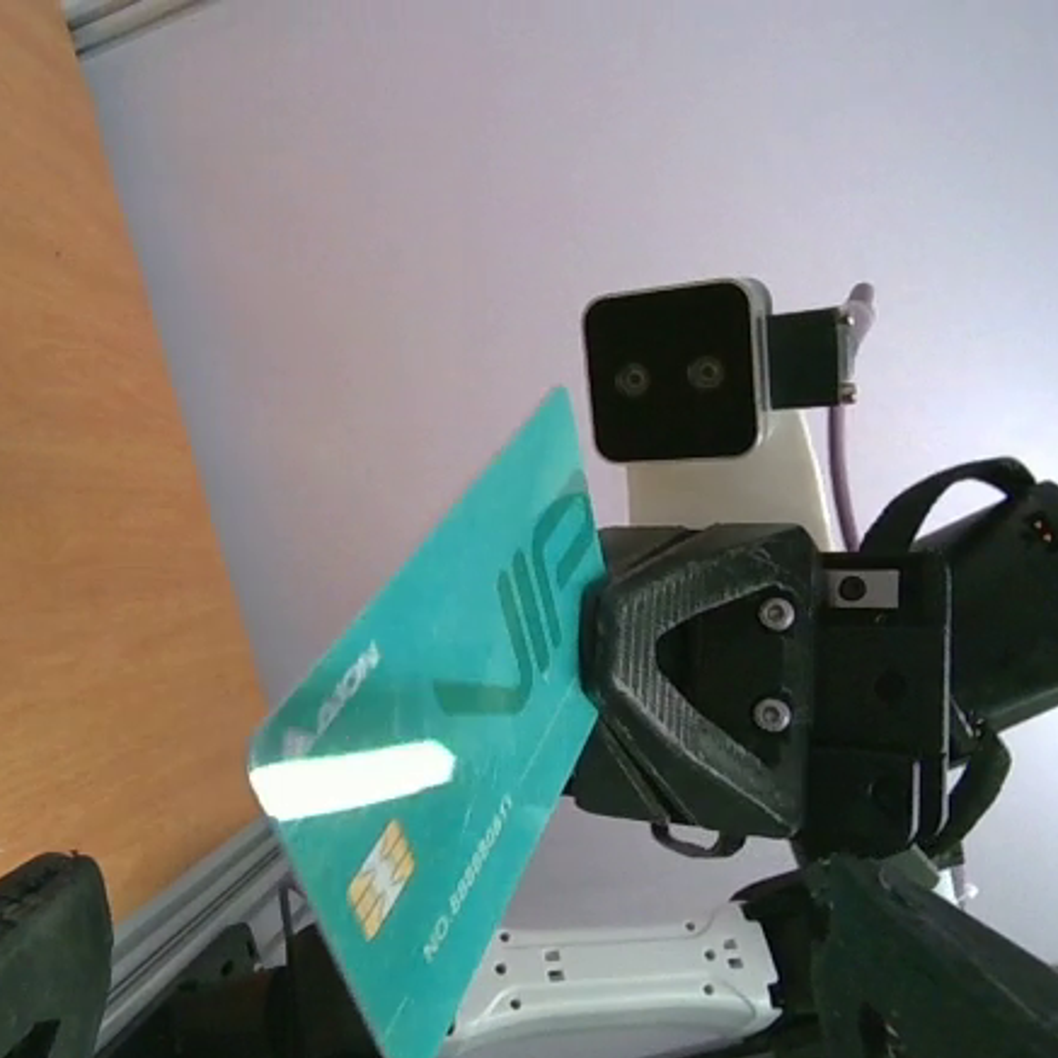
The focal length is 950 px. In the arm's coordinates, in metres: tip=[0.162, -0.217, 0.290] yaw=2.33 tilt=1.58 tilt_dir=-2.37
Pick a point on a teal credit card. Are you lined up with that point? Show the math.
Teal credit card: at (410, 773)
Going straight down, the gripper lands at: (373, 932)
Gap right in the image ≈ -0.010 m (measured parallel to the ground, though from here the point appears right of the landing spot)
Gap up in the image ≈ 0.013 m
Image right, in the arm's axes = (cos(yaw), sin(yaw)) = (cos(2.33), sin(2.33)) = (-0.688, 0.725)
Image up, in the arm's axes = (-sin(yaw), cos(yaw)) = (-0.725, -0.688)
Move = gap right × image right + gap up × image up = -0.010 × (-0.688, 0.725) + 0.013 × (-0.725, -0.688) = (-0.003, -0.016) m
New position = tip + move = (0.162, -0.217) + (-0.003, -0.016) = (0.159, -0.233) m
Length of the move = √((-0.003)² + (-0.016)²) = 0.016 m
Lined up (within 0.02 m)? 0.016 < 0.02, so yes
